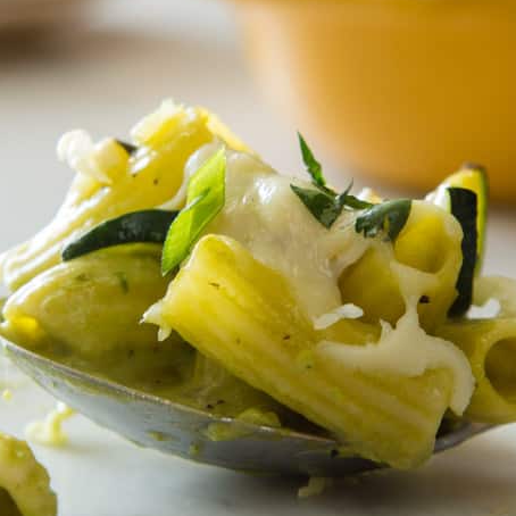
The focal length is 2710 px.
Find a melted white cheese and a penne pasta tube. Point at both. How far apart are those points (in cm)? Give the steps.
Melted white cheese: pixel (322, 269), depth ≈ 41.5 cm
Penne pasta tube: pixel (296, 355), depth ≈ 40.4 cm
Difference in the image plane ≈ 1.3 cm
Depth difference = 41.5 - 40.4 = 1.1 cm
Distance = √(difference in the image plane² + depth difference²) = √(1.3² + 1.1²) = 1.7 cm
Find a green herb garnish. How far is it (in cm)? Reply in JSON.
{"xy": [196, 210], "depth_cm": 41.6}
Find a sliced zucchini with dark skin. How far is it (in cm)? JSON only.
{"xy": [467, 246], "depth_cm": 42.5}
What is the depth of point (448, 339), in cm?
42.4
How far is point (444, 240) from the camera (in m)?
0.421
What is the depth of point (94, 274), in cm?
42.2
